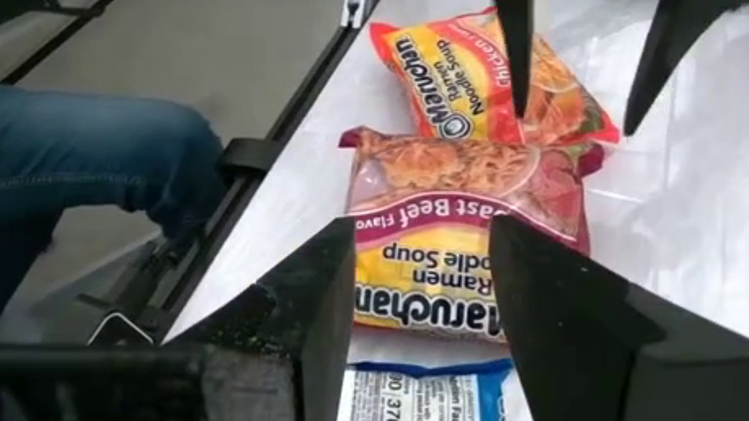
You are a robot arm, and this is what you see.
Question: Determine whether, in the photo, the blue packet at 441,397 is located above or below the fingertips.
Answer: Below.

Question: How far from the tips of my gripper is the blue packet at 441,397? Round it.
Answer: 0.14 meters.

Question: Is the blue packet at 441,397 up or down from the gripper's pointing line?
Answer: Down.

